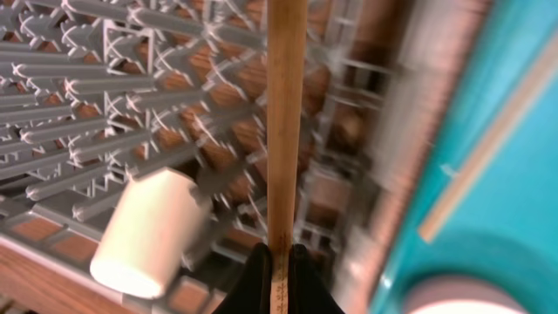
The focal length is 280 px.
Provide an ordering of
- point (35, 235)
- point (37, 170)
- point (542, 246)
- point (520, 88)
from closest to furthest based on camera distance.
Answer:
point (520, 88) → point (542, 246) → point (35, 235) → point (37, 170)

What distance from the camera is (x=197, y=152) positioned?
269 mm

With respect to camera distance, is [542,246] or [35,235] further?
[35,235]

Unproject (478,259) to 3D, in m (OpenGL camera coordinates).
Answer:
(0.164, -0.084, -0.232)

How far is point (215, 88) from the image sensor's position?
25.3 centimetres

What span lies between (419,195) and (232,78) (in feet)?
0.595

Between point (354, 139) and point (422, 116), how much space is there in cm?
5.4

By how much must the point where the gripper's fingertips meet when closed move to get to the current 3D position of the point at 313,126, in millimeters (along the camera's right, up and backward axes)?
(28, 60, -139)

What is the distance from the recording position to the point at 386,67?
208 mm

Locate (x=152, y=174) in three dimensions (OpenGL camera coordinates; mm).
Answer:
(-99, -12, -219)

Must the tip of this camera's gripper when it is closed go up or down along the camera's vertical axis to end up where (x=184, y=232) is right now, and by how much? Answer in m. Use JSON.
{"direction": "down", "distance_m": 0.027}

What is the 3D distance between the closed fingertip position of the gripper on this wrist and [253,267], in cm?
2.2

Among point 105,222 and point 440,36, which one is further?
point 105,222

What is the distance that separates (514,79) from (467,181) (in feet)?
0.253

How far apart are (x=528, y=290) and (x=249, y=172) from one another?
249mm

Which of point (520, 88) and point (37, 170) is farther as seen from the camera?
point (37, 170)

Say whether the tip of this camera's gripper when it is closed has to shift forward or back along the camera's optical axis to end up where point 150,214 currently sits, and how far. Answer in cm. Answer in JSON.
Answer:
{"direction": "forward", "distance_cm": 11.7}

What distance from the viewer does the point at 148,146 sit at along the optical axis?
0.933 ft

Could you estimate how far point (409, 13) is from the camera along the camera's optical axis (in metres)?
0.194

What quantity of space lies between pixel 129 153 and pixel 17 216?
12.7cm

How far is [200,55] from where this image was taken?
0.810 ft

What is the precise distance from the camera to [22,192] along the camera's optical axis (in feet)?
1.053

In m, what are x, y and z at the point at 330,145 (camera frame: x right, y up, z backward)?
(0.042, 0.011, -0.237)

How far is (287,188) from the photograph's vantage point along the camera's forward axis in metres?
0.079

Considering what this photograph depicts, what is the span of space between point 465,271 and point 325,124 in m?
0.173

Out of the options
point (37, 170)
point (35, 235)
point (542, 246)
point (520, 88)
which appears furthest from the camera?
point (37, 170)

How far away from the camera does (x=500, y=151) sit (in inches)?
8.06
